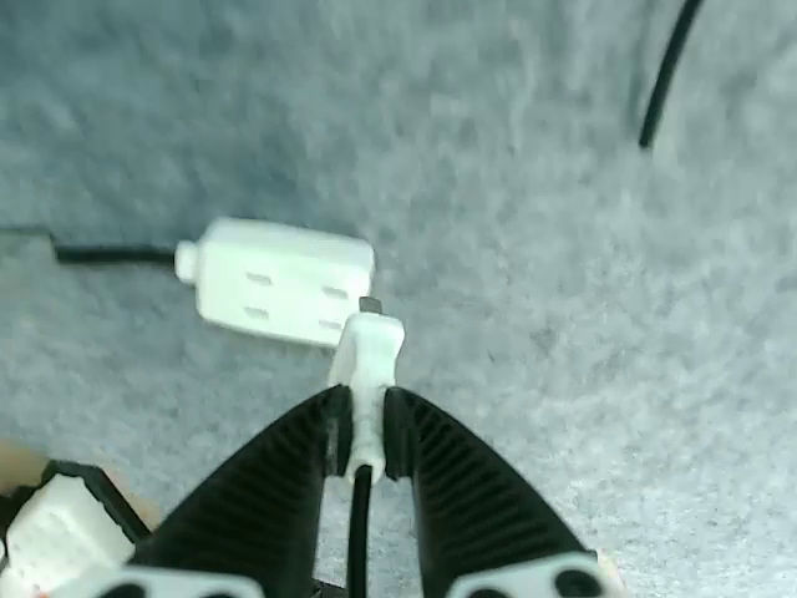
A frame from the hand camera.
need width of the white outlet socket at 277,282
3.3 cm.

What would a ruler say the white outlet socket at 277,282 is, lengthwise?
5.5 cm.

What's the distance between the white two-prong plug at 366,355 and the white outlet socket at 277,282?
3.9 cm.

